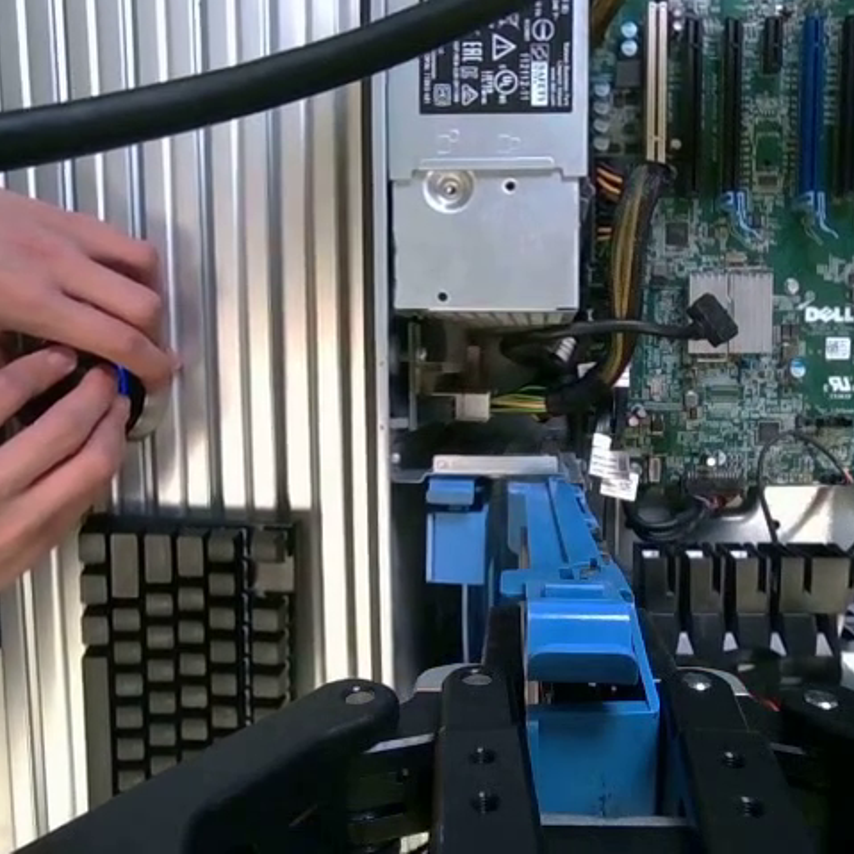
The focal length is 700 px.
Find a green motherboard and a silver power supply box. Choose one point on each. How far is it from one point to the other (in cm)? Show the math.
Green motherboard: pixel (824, 213), depth ≈ 36.0 cm
Silver power supply box: pixel (487, 122), depth ≈ 23.0 cm
Difference across the image ≈ 16.9 cm
Depth difference = 36.0 - 23.0 = 13.0 cm
Distance = √(difference across the image² + depth difference²) = √(16.9² + 13.0²) = 21.3 cm
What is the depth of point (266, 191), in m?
0.40
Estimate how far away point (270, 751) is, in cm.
8.8
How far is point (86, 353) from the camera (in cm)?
36.5
